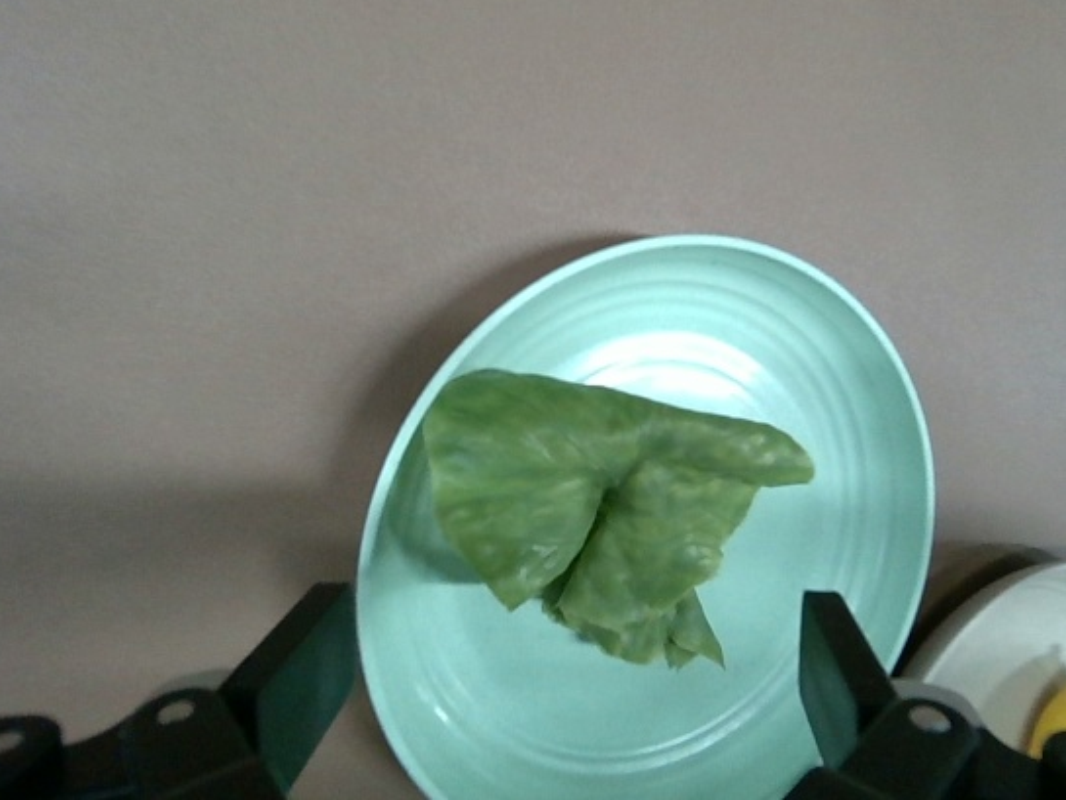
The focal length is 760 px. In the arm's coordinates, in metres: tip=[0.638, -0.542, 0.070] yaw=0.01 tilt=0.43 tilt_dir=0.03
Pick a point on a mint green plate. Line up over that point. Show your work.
Mint green plate: at (495, 703)
Going straight down, the gripper lands at: (507, 545)
Gap right in the picture ≈ -0.002 m
Gap up in the picture ≈ -0.055 m
Picture right, in the arm's axes = (cos(yaw), sin(yaw)) = (cos(0.01), sin(0.01)) = (1.000, 0.010)
Picture up, in the arm's axes = (-sin(yaw), cos(yaw)) = (-0.010, 1.000)
Move = gap right × picture right + gap up × picture up = -0.002 × (1.000, 0.010) + (-0.055) × (-0.010, 1.000) = (-0.001, -0.055) m
Target = tip + move = (0.638, -0.542) + (-0.001, -0.055) = (0.637, -0.597) m
Length of the move = √((-0.001)² + (-0.055)²) = 0.055 m
Lined up already (within 0.02 m)? 0.055 ≥ 0.02, so no
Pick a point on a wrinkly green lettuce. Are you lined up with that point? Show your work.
Wrinkly green lettuce: at (591, 501)
Going straight down, the gripper lands at: (507, 545)
Gap right in the picture ≈ 0.027 m
Gap up in the picture ≈ 0.009 m
Picture right, in the arm's axes = (cos(yaw), sin(yaw)) = (cos(0.01), sin(0.01)) = (1.000, 0.010)
Picture up, in the arm's axes = (-sin(yaw), cos(yaw)) = (-0.010, 1.000)
Move = gap right × picture right + gap up × picture up = 0.027 × (1.000, 0.010) + 0.009 × (-0.010, 1.000) = (0.027, 0.009) m
Target = tip + move = (0.638, -0.542) + (0.027, 0.009) = (0.665, -0.533) m
Length of the move = √(0.027² + 0.009²) = 0.028 m
Lined up (within 0.02 m)? 0.028 ≥ 0.02, so no
